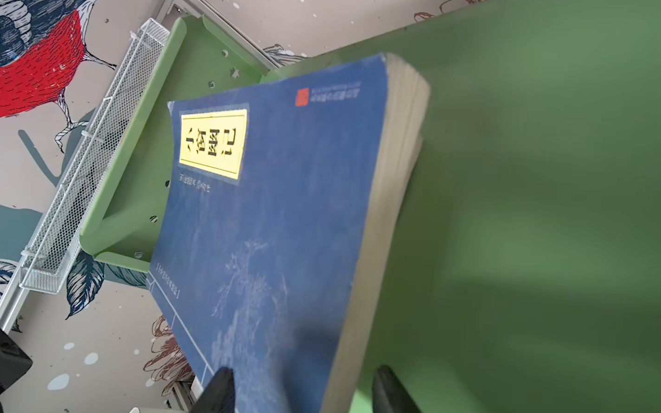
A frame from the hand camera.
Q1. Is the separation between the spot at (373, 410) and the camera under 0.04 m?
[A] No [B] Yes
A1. [A]

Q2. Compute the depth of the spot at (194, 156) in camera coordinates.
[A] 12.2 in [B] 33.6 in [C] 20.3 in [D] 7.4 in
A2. [D]

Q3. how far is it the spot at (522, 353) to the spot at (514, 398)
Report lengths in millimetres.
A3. 12 mm

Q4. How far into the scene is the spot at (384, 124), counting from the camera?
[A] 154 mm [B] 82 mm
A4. [B]

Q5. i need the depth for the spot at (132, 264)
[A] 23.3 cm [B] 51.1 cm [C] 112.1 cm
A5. [A]

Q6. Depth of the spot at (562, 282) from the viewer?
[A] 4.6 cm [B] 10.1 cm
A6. [B]

